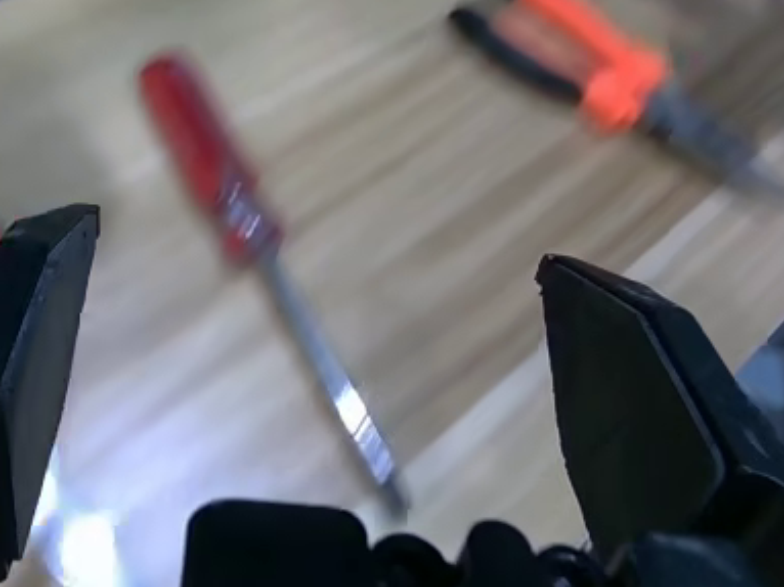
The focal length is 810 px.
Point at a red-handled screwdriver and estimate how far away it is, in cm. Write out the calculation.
Location: (220, 174)
Edge pixels: (152, 61), (405, 494)
Size in the image = √((405 - 152)² + (494 - 61)²) = 501 px
True size ≈ 18.0 cm
Distance from the camera = focal length × true size / size in the image = 810 × 18.0 / 501 = 29.1 cm
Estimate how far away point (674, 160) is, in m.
0.319
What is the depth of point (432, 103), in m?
0.323
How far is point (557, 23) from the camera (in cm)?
35.0
